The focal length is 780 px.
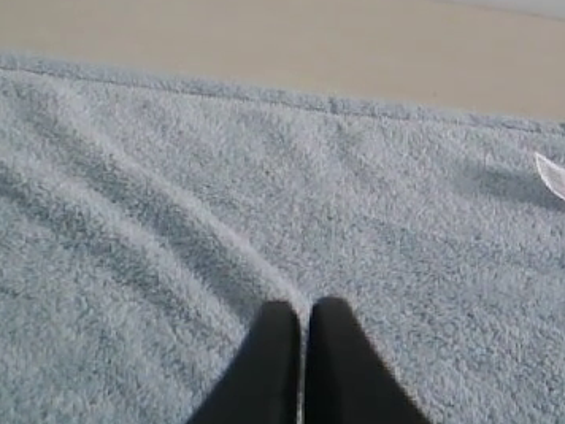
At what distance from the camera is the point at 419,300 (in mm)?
372

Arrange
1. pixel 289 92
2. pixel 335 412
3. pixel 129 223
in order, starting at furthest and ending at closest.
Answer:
pixel 289 92 > pixel 129 223 > pixel 335 412

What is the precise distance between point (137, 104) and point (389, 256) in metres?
0.19

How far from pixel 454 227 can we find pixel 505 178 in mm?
61

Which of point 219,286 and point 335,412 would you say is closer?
point 335,412

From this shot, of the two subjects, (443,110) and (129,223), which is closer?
(129,223)

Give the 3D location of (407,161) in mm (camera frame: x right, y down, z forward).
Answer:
(74, -30, 459)

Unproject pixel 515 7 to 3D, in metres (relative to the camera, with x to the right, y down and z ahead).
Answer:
(0.196, -0.172, 0.642)

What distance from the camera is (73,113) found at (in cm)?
46.1

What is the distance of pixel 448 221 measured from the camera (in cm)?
41.9

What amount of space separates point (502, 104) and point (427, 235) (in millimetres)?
159

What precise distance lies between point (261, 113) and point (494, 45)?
0.716 ft

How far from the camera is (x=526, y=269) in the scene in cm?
39.7

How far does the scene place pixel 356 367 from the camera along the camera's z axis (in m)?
0.10

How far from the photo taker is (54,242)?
0.38 m

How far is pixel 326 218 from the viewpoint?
41.2 cm

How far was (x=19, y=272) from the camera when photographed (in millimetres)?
362

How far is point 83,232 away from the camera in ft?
1.26

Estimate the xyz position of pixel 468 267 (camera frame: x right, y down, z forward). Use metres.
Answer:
(0.094, 0.028, 0.394)

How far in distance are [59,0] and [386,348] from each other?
371 mm

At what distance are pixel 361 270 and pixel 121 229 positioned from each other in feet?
0.39

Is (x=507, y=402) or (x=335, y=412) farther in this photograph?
(x=507, y=402)

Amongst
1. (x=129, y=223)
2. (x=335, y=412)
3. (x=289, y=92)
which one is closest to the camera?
(x=335, y=412)
